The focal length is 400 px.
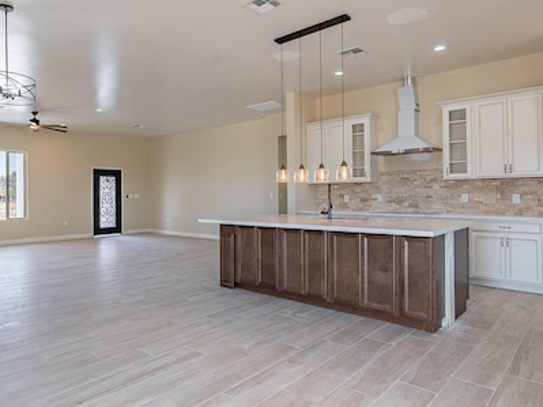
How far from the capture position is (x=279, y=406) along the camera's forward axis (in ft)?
7.93

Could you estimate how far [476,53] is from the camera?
5.47 m

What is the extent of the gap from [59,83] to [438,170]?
5.94 m

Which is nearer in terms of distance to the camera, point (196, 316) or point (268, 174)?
point (196, 316)

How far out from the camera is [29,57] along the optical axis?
4729 millimetres

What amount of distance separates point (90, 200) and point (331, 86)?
7.61m

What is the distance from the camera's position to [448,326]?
3.96m

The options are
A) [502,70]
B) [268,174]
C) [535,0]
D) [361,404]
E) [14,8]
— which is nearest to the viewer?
[361,404]

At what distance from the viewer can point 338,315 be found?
423 cm

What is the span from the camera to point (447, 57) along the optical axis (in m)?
5.58

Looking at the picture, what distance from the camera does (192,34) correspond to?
4.36 m

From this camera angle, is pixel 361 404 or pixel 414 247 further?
pixel 414 247

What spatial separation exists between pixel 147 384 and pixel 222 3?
3.25 metres

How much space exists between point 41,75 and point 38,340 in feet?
13.2

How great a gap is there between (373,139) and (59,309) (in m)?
5.17

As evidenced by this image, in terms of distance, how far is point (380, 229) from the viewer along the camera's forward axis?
391 centimetres

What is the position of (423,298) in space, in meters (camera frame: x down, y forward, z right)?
(0.82, 3.77, 1.29)

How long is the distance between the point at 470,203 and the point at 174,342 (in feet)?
15.3

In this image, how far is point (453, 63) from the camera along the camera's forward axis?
19.1 ft

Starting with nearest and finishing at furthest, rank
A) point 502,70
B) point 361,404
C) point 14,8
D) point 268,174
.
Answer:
1. point 361,404
2. point 14,8
3. point 502,70
4. point 268,174

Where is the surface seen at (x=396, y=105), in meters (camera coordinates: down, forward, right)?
(-1.55, 6.64, 1.91)

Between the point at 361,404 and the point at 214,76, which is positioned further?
the point at 214,76

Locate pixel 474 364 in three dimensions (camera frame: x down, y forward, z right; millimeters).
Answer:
(1145, 3167, 1420)
